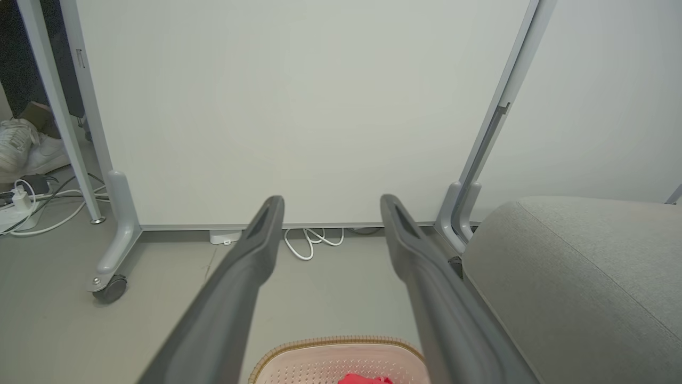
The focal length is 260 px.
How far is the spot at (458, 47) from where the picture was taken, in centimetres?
Roughly 63.9 centimetres.
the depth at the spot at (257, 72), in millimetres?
Somewhere near 580 millimetres.
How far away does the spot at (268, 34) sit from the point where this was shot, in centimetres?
It's about 54.8 centimetres away.
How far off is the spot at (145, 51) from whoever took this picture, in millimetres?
Roughly 518 millimetres.
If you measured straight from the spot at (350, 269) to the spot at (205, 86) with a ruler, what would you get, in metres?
That's roughly 0.618 metres.
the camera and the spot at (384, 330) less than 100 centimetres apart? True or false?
true
